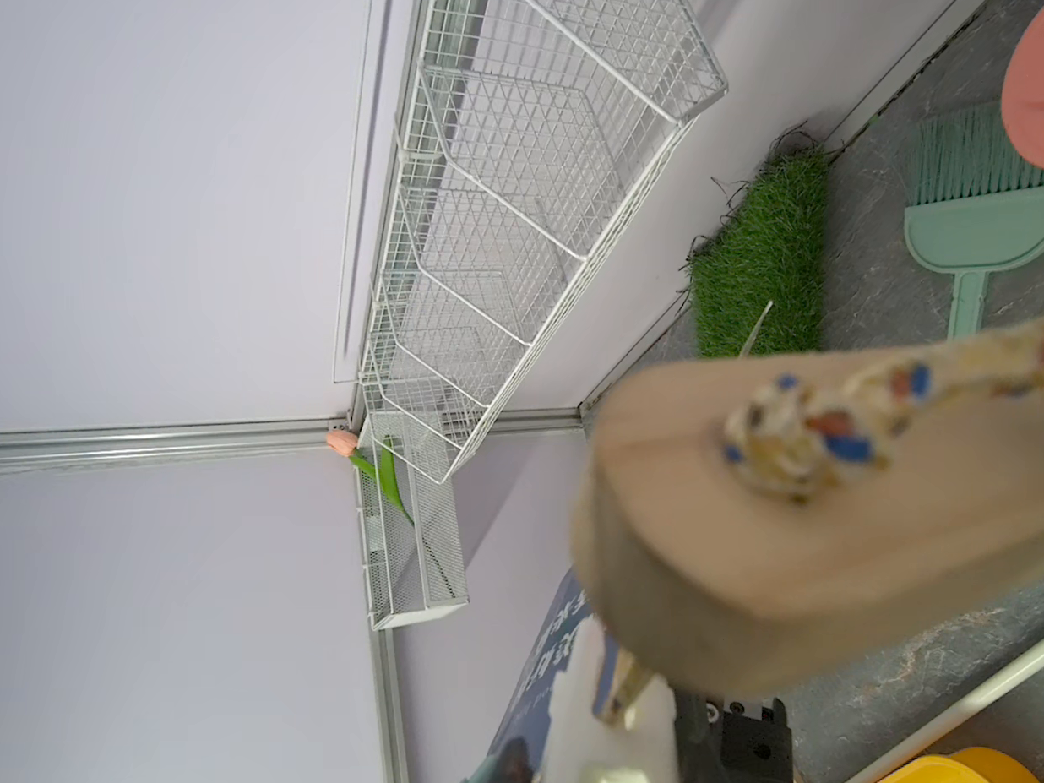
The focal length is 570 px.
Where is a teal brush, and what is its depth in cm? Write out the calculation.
Position in the image: (990, 209)
Edge pixels: (911, 158), (1018, 266)
Apparent size = sqrt((1018 - 911)^2 + (266 - 158)^2) = 152 px
Real size ≈ 12.4 cm
Distance = focal length * real size / apparent size = 570 * 12.4 / 152 = 46.5 cm
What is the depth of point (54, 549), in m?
0.723
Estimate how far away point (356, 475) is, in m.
0.879
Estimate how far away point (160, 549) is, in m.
0.768
